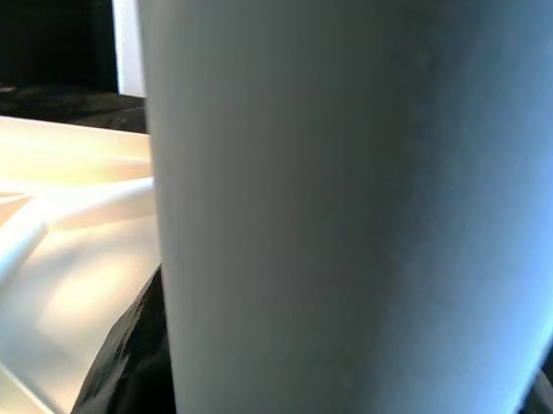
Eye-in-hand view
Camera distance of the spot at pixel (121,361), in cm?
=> 6.2cm
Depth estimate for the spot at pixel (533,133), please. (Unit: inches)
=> 1.8in
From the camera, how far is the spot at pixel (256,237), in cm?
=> 5.4cm
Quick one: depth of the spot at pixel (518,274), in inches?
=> 2.2in
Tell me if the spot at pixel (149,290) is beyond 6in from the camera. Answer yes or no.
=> no
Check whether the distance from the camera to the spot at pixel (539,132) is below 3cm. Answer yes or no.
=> no
